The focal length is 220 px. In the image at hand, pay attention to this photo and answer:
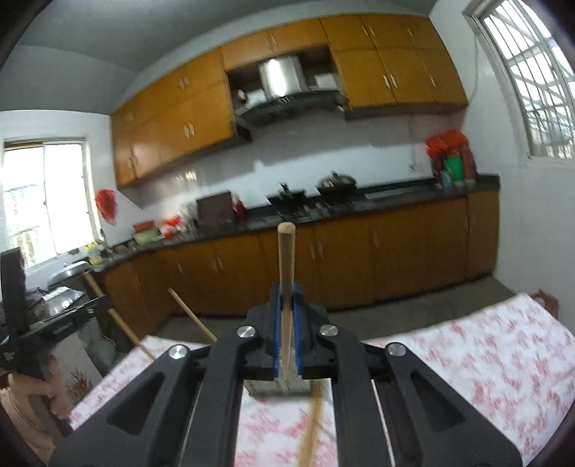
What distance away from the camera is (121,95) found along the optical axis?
1.728 metres

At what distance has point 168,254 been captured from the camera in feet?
5.740

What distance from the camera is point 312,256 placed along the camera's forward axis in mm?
1505

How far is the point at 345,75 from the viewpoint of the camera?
52.04 inches

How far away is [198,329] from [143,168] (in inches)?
65.55

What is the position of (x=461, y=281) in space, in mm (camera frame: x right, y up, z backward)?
(1410, -381, -1323)

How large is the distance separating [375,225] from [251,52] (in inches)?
68.07

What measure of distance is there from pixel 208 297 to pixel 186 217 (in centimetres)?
89.6

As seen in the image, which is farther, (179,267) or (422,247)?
(179,267)

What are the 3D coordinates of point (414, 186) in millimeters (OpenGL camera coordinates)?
(1170, 435, -1740)

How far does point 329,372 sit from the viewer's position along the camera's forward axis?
0.066 m

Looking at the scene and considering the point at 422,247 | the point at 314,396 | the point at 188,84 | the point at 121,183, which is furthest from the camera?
the point at 121,183

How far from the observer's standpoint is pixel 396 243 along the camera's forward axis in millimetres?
1370

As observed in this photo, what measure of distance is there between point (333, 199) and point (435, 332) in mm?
1345

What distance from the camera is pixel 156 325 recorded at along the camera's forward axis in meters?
1.704

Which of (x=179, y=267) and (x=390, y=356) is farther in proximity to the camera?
(x=179, y=267)

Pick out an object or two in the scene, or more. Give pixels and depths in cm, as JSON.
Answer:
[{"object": "chopstick", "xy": [286, 262], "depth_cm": 9.7}]

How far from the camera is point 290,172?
1.958m
